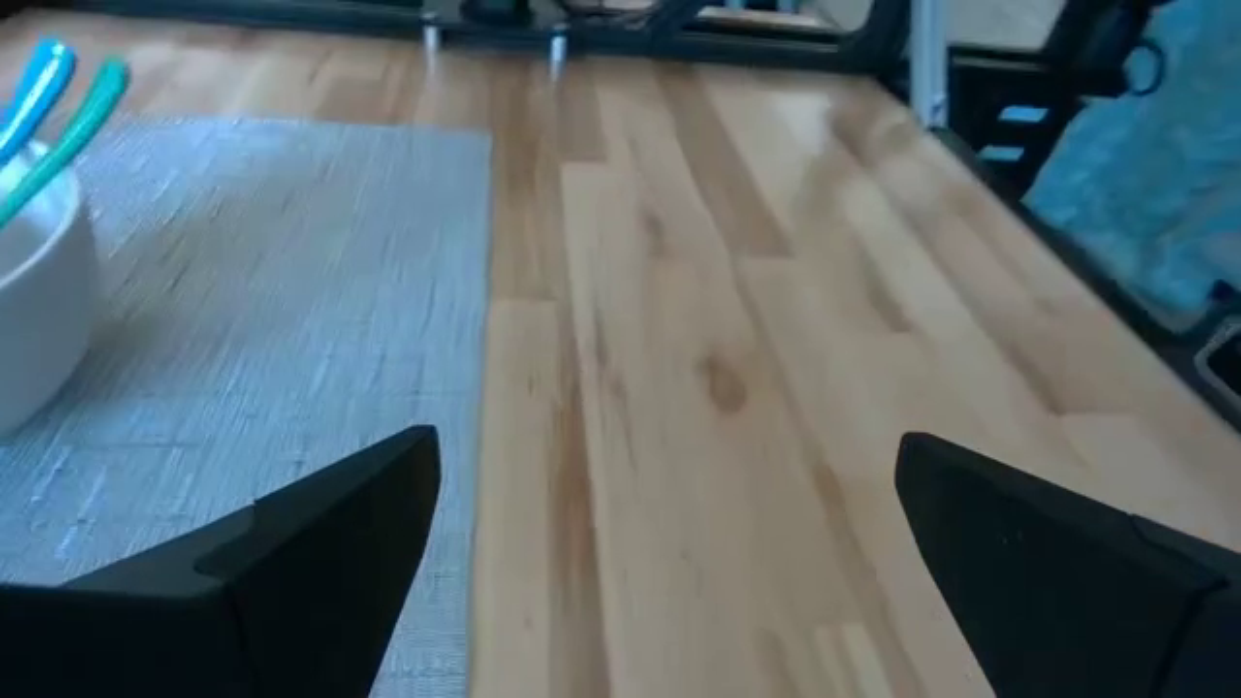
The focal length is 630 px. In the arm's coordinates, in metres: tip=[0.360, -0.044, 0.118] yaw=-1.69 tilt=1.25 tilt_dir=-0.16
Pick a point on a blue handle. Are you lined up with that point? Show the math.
Blue handle: pixel (49, 68)
Spot straight below the gripper: below the image
Gap right in the image ≈ -0.219 m
Gap up in the image ≈ 0.167 m
Image right, in the arm's axes = (cos(yaw), sin(yaw)) = (cos(-1.69), sin(-1.69)) = (-0.119, -0.993)
Image up, in the arm's axes = (-sin(yaw), cos(yaw)) = (0.993, -0.119)
Move = gap right · image right + gap up · image up = -0.219 · (-0.119, -0.993) + 0.167 · (0.993, -0.119) = (0.192, 0.198) m
New position = tip + move = (0.360, -0.044) + (0.192, 0.198) = (0.552, 0.154) m
Length of the move = √(0.192² + 0.198²) = 0.276 m
Lined up (within 0.02 m)? 0.276 ≥ 0.02, so no
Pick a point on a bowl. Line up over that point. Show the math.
Bowl: pixel (49, 260)
Spot straight below the gripper: below the image
Gap right in the image ≈ -0.183 m
Gap up in the image ≈ 0.092 m
Image right, in the arm's axes = (cos(yaw), sin(yaw)) = (cos(-1.69), sin(-1.69)) = (-0.119, -0.993)
Image up, in the arm's axes = (-sin(yaw), cos(yaw)) = (0.993, -0.119)
Move = gap right · image right + gap up · image up = -0.183 · (-0.119, -0.993) + 0.092 · (0.993, -0.119) = (0.113, 0.171) m
New position = tip + move = (0.360, -0.044) + (0.113, 0.171) = (0.473, 0.127) m
Length of the move = √(0.113² + 0.171²) = 0.205 m
Already lined up (within 0.02 m)? 0.205 ≥ 0.02, so no
